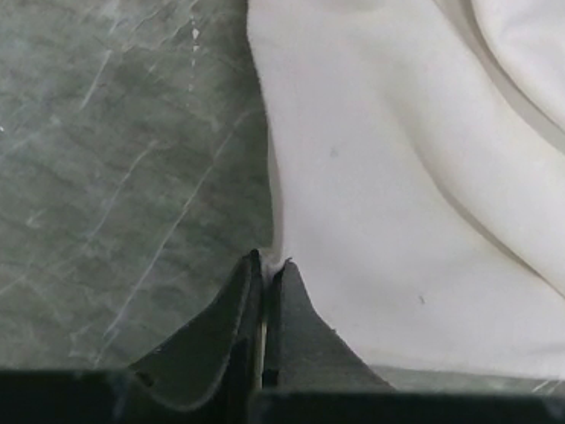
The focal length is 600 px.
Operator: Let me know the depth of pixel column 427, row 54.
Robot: Its depth is about 8.4 in.
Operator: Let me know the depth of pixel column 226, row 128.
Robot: Its depth is about 8.2 in.
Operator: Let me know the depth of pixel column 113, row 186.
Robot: Its depth is about 7.9 in.
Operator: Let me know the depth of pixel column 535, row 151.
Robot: Its depth is about 9.1 in.
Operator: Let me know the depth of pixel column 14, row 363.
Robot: Its depth is about 8.1 in.
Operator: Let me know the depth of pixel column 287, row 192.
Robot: Its depth is about 8.6 in.
